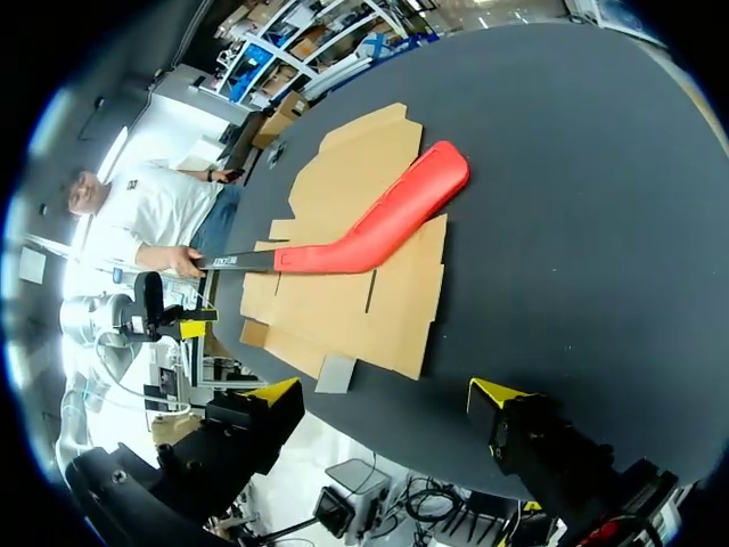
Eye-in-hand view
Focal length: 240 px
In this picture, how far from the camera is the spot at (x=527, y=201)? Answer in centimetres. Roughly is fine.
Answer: I'd estimate 16 centimetres.
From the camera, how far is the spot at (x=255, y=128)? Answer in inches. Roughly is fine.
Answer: Maybe 64 inches.
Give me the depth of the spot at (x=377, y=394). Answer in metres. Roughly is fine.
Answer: About 0.21 metres from the camera.
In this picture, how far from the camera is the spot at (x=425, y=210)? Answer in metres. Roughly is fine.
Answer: 0.20 metres from the camera.
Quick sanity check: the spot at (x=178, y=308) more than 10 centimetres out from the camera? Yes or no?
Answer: Yes.
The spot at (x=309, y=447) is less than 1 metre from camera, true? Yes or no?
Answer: No.
